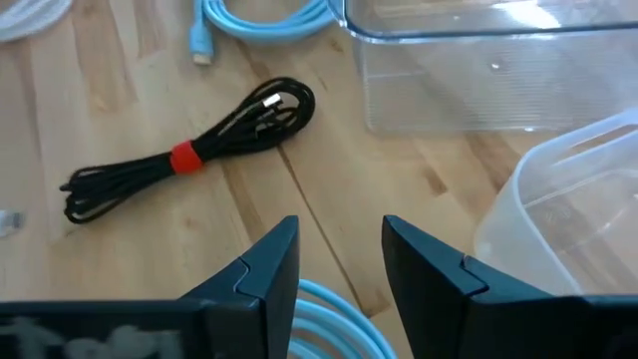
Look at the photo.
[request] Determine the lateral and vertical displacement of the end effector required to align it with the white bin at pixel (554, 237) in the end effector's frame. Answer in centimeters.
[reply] Move 13.2 centimeters to the right and 4.6 centimeters down.
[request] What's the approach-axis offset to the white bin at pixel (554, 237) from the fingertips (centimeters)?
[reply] Looks like 7.2 centimeters.
